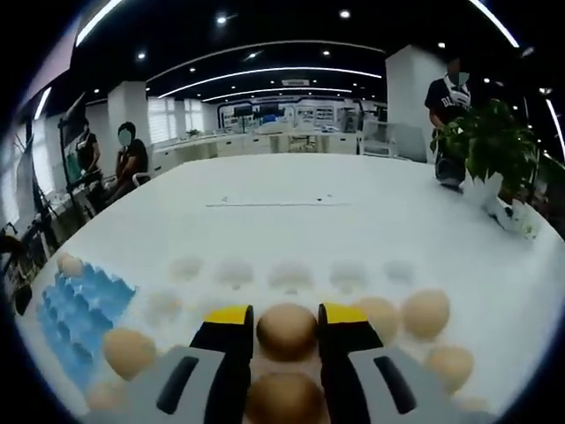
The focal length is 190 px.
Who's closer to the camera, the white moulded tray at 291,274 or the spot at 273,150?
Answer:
white moulded tray at 291,274
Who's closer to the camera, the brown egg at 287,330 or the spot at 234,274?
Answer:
brown egg at 287,330
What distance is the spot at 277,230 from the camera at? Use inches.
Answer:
11.0
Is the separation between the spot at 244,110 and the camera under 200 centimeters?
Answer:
No.
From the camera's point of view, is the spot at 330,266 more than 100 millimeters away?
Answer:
Yes.
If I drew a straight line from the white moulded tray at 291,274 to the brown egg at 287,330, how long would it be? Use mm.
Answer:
79
